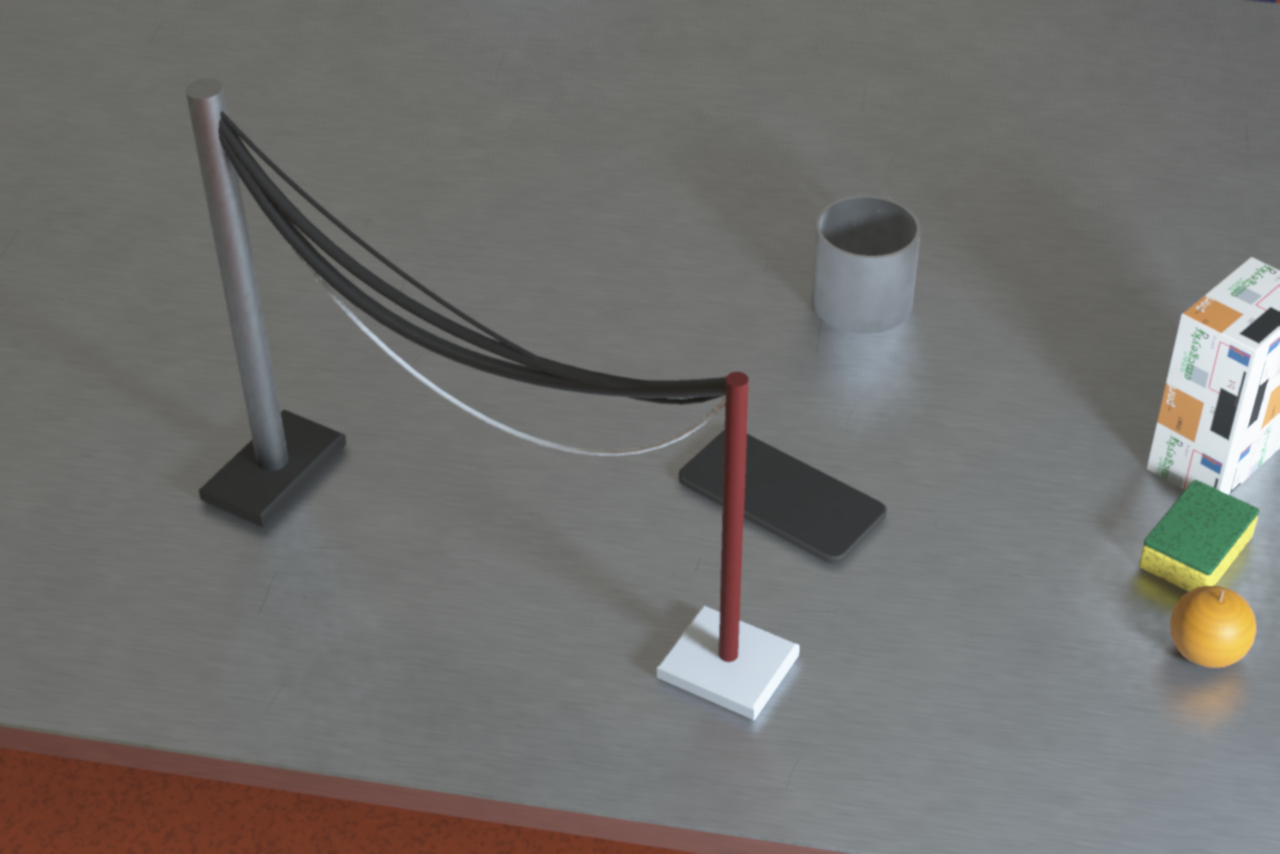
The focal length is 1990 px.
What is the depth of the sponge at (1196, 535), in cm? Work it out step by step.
Physical span ≈ 6.1 cm
Edge pixels: (1167, 513), (1231, 562)
Span in the image = sqrt((1231 - 1167)^2 + (562 - 513)^2) = 81 px
Distance = focal length * physical span / span in the image = 1990 * 6.1 / 81 = 149.9 cm
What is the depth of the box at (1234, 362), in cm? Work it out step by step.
Physical span ≈ 18.1 cm
Edge pixels: (1207, 484), (1257, 261)
Span in the image = sqrt((1257 - 1207)^2 + (484 - 261)^2) = 229 px
Distance = focal length * physical span / span in the image = 1990 * 18.1 / 229 = 157.3 cm
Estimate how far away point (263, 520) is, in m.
1.58
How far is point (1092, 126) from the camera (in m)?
2.00
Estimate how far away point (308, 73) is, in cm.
208.2
